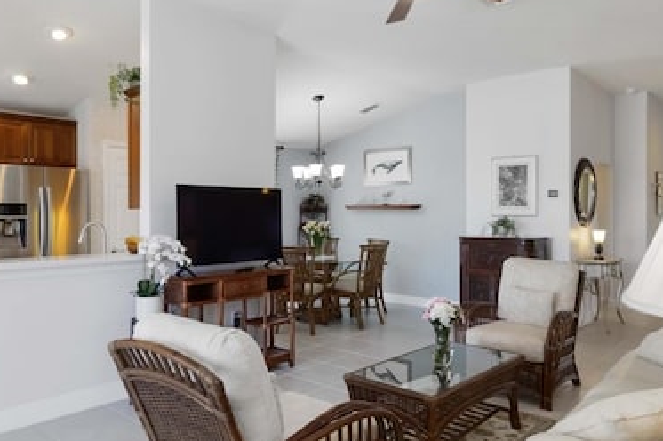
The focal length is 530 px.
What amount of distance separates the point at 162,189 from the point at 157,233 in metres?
0.34

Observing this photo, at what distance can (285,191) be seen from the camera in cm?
895

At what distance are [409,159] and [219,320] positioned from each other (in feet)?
16.2

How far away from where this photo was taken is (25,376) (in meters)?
3.34

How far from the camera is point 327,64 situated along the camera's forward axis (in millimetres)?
5778

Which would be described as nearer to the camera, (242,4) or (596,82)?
(242,4)

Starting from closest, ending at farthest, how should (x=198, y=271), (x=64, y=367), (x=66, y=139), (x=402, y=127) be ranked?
(x=64, y=367) → (x=198, y=271) → (x=66, y=139) → (x=402, y=127)

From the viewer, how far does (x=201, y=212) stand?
399 centimetres

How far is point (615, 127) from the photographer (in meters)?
7.42

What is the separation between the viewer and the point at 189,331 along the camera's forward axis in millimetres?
1760

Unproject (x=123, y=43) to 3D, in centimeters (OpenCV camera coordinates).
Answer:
(-183, -155, 457)

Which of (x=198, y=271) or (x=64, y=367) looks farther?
(x=198, y=271)

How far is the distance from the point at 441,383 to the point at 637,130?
6039 millimetres

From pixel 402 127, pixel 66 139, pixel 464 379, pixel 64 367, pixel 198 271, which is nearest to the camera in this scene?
pixel 464 379

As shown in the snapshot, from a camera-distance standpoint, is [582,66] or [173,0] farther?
[582,66]

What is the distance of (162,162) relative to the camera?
3967mm

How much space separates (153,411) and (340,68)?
15.6 feet

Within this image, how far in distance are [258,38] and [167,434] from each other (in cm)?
368

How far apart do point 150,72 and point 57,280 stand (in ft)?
5.32

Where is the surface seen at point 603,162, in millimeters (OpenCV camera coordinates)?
(3557, -759, 7039)

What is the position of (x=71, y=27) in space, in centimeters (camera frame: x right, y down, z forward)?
(-210, -156, 420)

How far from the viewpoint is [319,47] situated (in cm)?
521

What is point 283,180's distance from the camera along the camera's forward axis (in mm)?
9034
